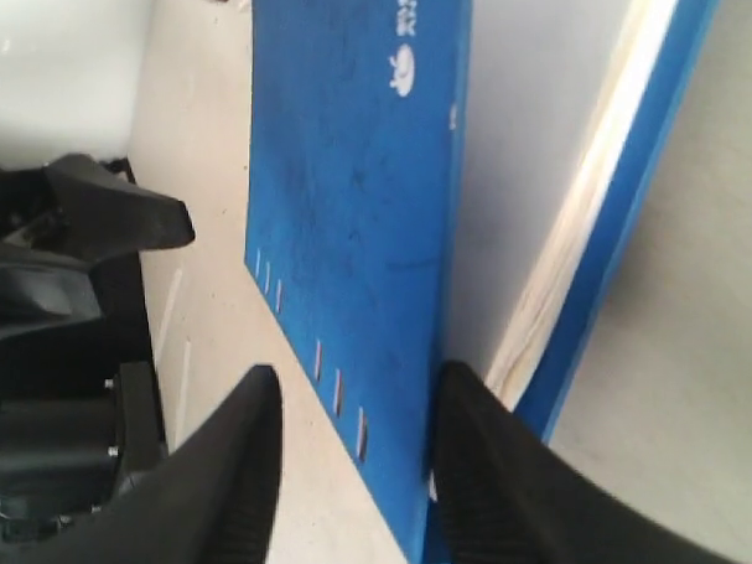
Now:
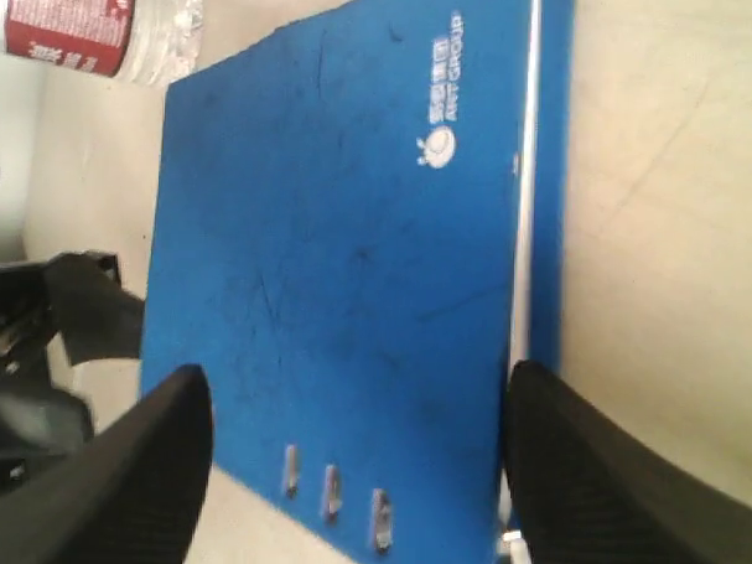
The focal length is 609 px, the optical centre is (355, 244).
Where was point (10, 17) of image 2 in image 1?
out of view
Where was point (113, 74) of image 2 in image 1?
out of view
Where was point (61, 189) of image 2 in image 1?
[165, 117]
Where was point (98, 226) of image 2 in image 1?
[199, 154]
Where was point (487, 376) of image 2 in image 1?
moved
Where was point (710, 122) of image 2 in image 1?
out of view
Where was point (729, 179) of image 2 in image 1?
out of view
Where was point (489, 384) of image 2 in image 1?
moved
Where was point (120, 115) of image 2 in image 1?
[227, 45]
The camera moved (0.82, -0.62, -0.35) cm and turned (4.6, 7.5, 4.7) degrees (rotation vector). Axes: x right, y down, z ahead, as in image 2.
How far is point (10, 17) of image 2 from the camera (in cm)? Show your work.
In image 1: out of view, so can't triangulate
Depth ~ 27.6 cm
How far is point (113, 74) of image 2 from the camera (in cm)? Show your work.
In image 1: out of view, so can't triangulate
Depth ~ 32.2 cm
